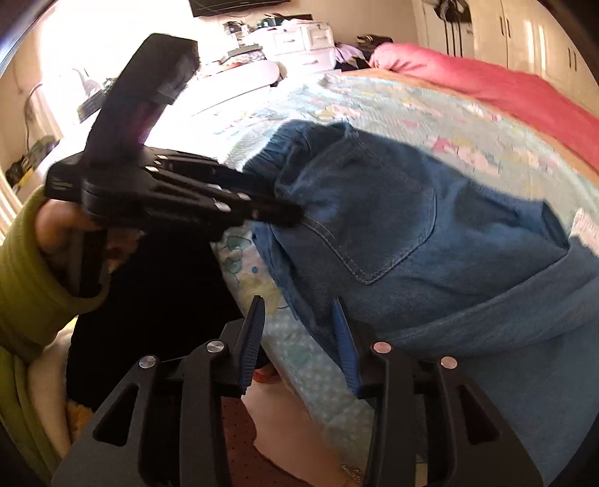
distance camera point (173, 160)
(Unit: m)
0.148 m
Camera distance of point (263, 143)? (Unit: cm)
31.9 cm
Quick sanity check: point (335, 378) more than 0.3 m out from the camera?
no
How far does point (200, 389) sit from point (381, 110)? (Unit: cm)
44.9 cm
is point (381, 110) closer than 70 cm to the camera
yes
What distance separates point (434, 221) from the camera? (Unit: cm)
15.0 cm
